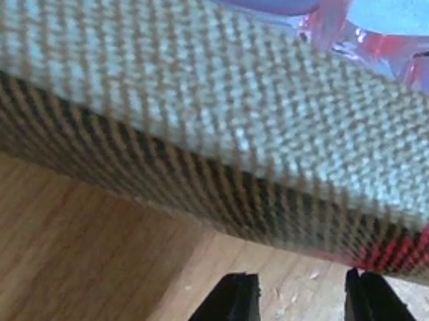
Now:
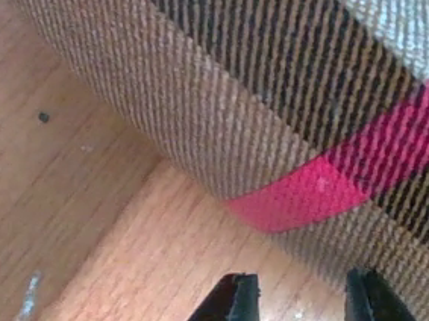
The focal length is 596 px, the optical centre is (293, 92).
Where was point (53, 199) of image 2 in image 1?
out of view
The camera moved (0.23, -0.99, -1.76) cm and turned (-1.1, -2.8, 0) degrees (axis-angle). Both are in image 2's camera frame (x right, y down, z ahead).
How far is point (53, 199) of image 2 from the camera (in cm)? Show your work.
Same point in image 1: out of view, so can't triangulate
Depth ≈ 12.4 cm
